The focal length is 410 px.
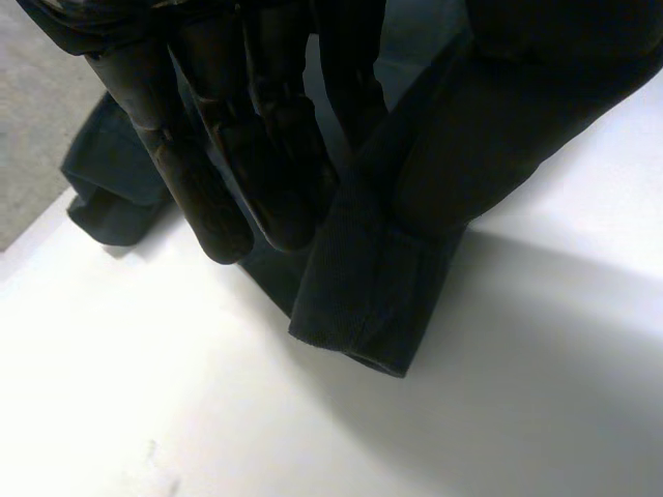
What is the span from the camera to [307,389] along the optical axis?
0.448ft

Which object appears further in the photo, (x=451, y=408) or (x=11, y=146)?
(x=11, y=146)

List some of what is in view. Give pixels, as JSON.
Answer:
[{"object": "cloth", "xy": [383, 281]}]

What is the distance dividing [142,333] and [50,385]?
0.08 meters

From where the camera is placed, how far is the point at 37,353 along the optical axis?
0.27 m

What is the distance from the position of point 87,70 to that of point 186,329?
1.838ft

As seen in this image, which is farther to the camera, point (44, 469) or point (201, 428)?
point (44, 469)

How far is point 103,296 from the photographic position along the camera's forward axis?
0.27m

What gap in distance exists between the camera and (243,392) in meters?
0.15

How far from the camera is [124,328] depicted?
0.23 meters

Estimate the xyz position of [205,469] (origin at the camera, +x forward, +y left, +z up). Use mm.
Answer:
(138, 43, -75)

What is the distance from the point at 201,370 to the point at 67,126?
1.877 ft

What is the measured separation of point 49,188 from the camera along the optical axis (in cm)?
58.7

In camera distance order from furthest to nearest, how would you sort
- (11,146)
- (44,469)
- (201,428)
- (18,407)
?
(11,146)
(18,407)
(44,469)
(201,428)

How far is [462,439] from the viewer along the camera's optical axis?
0.10m

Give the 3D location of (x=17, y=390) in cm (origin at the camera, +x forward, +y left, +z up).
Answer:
(25.5, 20.0, -8.8)

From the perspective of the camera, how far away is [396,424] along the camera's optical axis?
4.46 inches

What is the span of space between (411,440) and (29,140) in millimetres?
663
